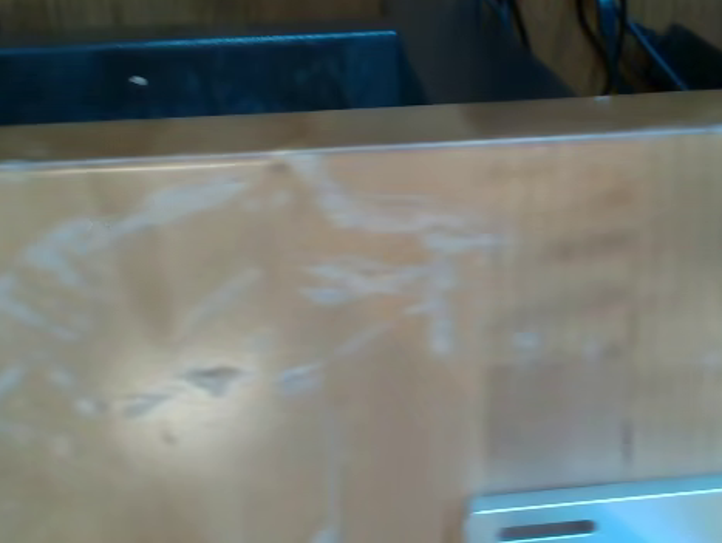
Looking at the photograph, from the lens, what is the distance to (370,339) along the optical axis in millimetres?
274

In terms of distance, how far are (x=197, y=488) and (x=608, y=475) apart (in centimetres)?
12.9

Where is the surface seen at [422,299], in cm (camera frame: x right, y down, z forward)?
(1.8, 0.8, 26.9)

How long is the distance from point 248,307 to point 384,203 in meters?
0.049

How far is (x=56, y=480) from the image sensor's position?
0.946 ft

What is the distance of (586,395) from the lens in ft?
0.927

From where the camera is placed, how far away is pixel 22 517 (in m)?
0.293

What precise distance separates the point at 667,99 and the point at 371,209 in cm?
9.1

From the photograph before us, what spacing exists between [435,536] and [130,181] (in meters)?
0.146

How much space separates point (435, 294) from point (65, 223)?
4.05 inches

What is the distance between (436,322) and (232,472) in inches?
3.12

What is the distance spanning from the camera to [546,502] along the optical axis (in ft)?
0.953

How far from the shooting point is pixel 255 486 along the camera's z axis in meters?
0.292

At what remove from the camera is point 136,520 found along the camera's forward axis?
295 mm

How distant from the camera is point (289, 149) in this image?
0.832ft

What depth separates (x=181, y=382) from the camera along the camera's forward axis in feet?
0.909

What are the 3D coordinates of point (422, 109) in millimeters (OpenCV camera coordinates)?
(18, -48, 282)

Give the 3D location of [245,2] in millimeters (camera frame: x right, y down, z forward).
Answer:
(-88, -205, 734)
